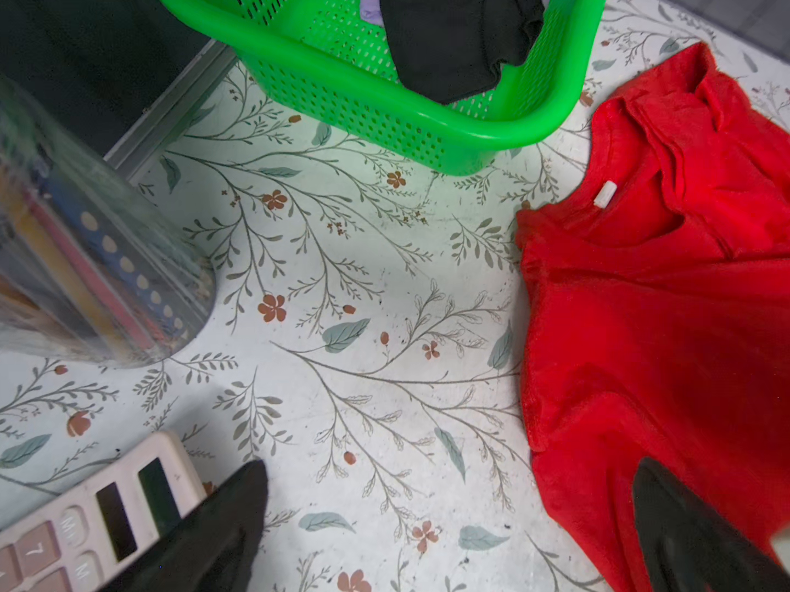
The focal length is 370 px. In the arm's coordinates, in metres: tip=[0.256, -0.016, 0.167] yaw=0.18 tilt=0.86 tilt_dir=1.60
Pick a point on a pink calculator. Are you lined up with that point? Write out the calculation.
Pink calculator: at (43, 536)
Spot straight below the gripper: (403, 450)
Error right in the image ≈ -0.171 m
Error up in the image ≈ -0.032 m
Image right, in the arm's axes = (cos(yaw), sin(yaw)) = (cos(0.18), sin(0.18)) = (0.984, 0.179)
Image up, in the arm's axes = (-sin(yaw), cos(yaw)) = (-0.179, 0.984)
Move = error right × image right + error up × image up = -0.171 × (0.984, 0.179) + (-0.032) × (-0.179, 0.984) = (-0.163, -0.062) m
Target = tip + move = (0.256, -0.016) + (-0.163, -0.062) = (0.093, -0.078) m
Length of the move = √((-0.163)² + (-0.062)²) = 0.174 m
Lined up (within 0.02 m)? 0.174 ≥ 0.02, so no
